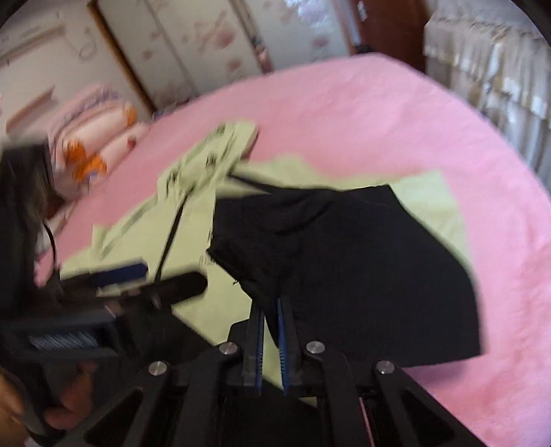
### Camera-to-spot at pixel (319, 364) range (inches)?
2.7

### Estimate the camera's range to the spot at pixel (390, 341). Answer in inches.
5.5

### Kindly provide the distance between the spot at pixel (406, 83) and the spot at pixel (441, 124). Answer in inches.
11.3

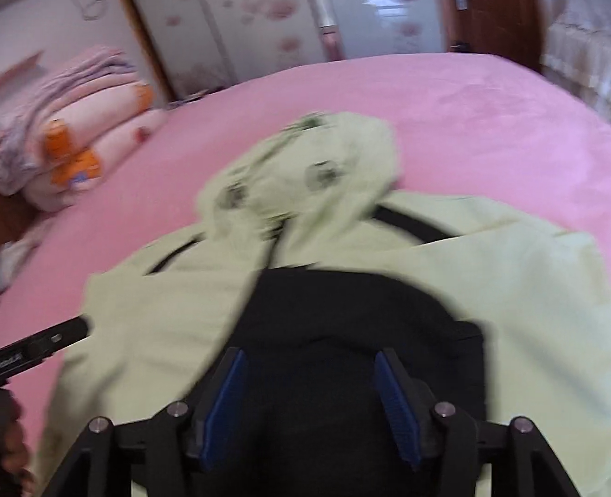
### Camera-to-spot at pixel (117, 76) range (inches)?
33.1

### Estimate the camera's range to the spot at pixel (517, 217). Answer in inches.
7.6

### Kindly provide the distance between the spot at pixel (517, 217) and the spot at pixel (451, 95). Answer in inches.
18.2

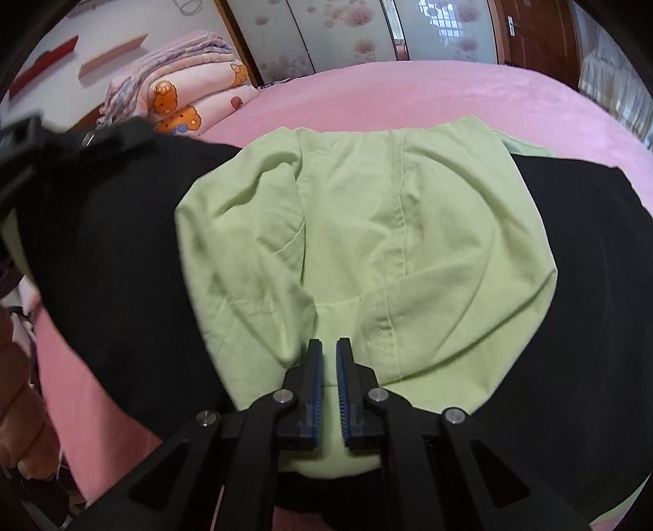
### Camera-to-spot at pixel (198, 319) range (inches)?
4.8

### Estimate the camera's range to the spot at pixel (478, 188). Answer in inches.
5.7

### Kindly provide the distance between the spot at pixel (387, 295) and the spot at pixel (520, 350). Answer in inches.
3.1

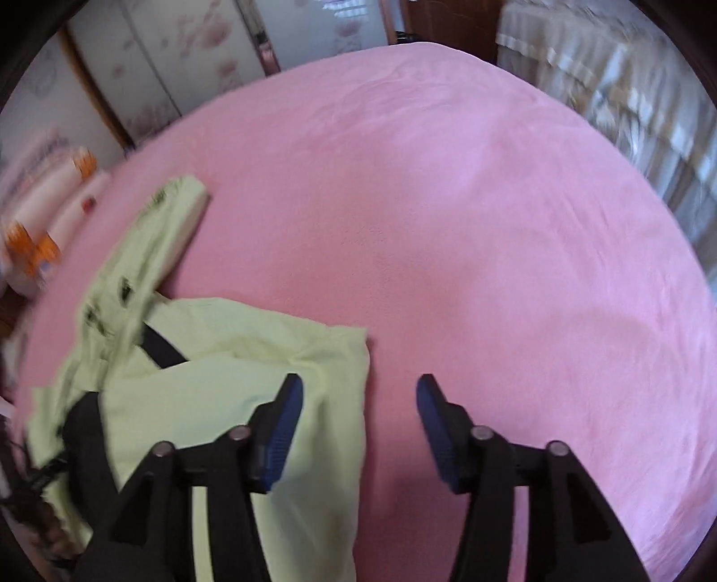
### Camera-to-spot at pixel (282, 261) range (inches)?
8.6

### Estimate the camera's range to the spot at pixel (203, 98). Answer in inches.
48.7

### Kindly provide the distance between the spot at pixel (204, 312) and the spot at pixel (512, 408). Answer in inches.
8.8

